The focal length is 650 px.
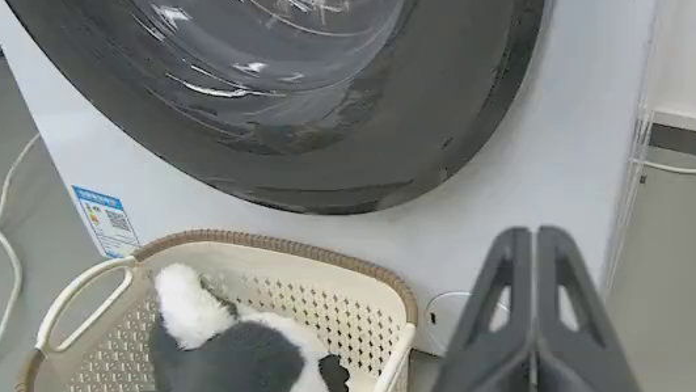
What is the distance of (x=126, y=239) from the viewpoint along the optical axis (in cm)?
83.1

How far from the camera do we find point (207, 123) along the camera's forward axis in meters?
0.592

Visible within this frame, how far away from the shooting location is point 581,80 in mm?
436

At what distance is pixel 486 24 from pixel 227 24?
0.938 ft

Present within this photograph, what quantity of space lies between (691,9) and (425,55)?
0.604m

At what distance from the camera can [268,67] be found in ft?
1.966

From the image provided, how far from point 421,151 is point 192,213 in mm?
338

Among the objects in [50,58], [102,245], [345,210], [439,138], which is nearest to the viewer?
[439,138]

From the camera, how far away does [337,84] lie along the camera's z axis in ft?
1.776

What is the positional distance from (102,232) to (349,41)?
439 mm

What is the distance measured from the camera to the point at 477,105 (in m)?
0.433

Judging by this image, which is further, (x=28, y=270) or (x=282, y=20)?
(x=28, y=270)

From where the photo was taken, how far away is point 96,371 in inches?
26.20

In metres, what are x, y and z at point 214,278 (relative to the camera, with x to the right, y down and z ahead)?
(-0.130, 0.084, 0.714)

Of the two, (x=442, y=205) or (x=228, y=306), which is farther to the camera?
(x=228, y=306)

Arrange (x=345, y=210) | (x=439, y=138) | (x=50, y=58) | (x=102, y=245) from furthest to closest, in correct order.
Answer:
1. (x=102, y=245)
2. (x=50, y=58)
3. (x=345, y=210)
4. (x=439, y=138)

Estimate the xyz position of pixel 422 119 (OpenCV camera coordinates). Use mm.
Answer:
(53, -55, 466)

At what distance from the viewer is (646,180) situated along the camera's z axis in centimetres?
92.7

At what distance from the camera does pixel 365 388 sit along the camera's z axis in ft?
2.157

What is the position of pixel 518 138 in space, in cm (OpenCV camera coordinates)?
(12.8, -4.7, 48.5)

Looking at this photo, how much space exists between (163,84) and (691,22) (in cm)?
69.0

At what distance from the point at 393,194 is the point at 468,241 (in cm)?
9.7
